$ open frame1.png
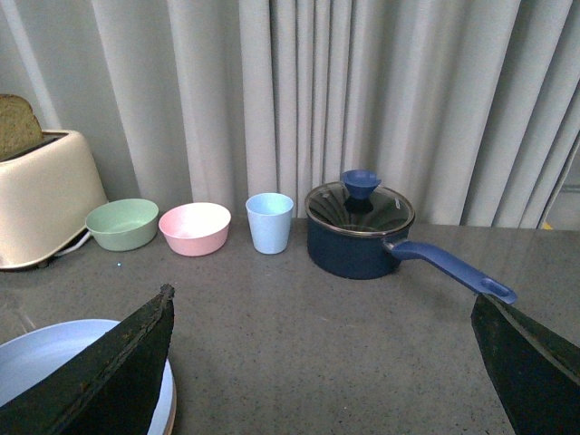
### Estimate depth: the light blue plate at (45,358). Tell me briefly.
Roughly 38.4cm.

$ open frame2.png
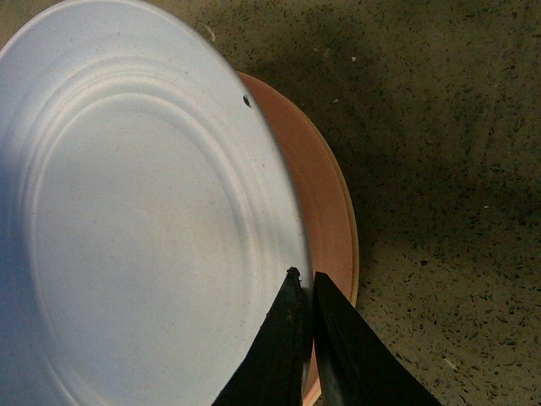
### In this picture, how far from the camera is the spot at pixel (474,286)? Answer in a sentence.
It's about 15.1cm away.

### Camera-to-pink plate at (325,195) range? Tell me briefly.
Looks like 16.7cm.

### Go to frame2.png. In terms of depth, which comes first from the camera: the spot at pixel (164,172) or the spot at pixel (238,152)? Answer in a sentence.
The spot at pixel (238,152) sits closer.

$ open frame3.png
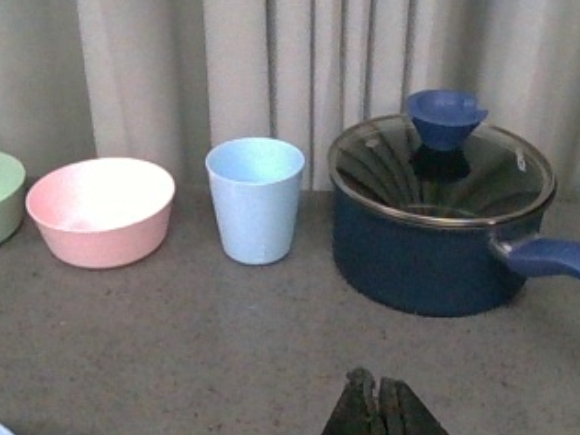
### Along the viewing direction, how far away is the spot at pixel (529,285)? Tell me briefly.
Maybe 55.3cm.

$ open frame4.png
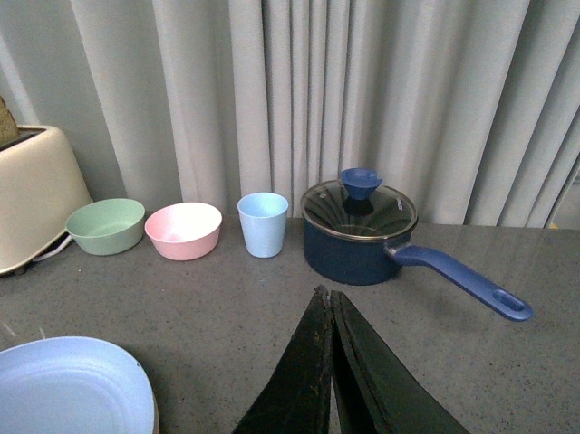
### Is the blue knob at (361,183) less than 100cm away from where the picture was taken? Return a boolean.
true

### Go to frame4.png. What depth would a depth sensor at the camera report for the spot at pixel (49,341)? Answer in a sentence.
That's 36.1cm.

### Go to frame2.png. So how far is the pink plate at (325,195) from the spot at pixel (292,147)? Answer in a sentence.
They're about 3.0cm apart.

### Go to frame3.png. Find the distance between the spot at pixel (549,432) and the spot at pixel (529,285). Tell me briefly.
Around 14.7cm.

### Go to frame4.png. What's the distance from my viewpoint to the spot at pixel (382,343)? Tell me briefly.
7.6cm or so.

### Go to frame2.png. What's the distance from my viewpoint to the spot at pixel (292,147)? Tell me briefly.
17.2cm from the camera.

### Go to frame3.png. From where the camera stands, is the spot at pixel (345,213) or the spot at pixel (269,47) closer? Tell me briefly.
The spot at pixel (345,213), it seems.

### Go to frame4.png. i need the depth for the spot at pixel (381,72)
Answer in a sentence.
It's 54.1cm away.

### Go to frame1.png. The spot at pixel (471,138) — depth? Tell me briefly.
About 57.9cm.

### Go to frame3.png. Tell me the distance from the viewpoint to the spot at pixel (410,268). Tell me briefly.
Estimated at 50.2cm.

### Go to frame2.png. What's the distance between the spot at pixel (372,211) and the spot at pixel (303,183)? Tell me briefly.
Approximately 3.9cm.

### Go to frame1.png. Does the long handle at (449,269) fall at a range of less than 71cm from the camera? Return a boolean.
true

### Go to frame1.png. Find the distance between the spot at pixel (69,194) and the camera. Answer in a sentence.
The depth is 58.1cm.

